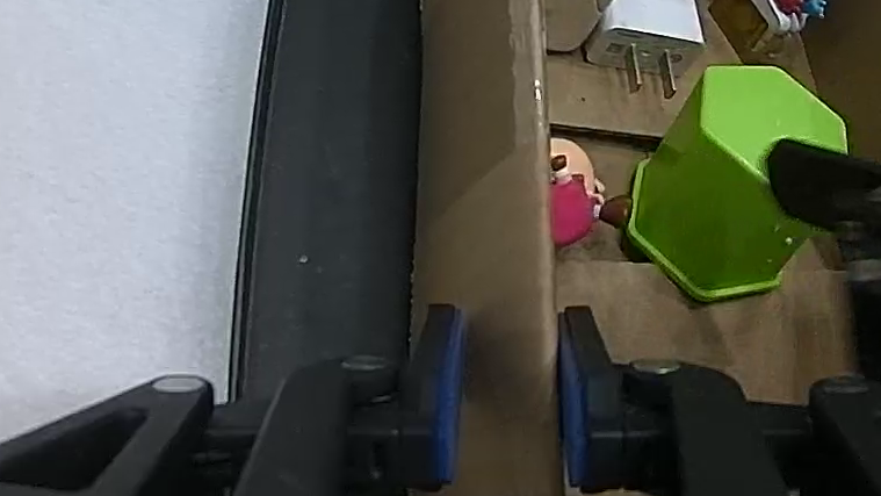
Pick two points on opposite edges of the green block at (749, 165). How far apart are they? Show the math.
True size ≈ 6.6 cm
Opposite edges: (670, 278), (804, 88)
Size in the image = √((804 - 670)² + (278 - 88)²) = 232 px
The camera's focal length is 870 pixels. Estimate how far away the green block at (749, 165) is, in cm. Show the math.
Distance from the camera = focal length × true size / size in the image = 870 × 6.6 / 232 = 24.8 cm
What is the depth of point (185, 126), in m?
0.24
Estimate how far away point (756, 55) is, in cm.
29.9
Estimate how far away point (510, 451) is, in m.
0.14
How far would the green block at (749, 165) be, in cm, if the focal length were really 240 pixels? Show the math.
Distance from the camera = focal length × true size / size in the image = 240 × 6.6 / 232 = 6.8 cm
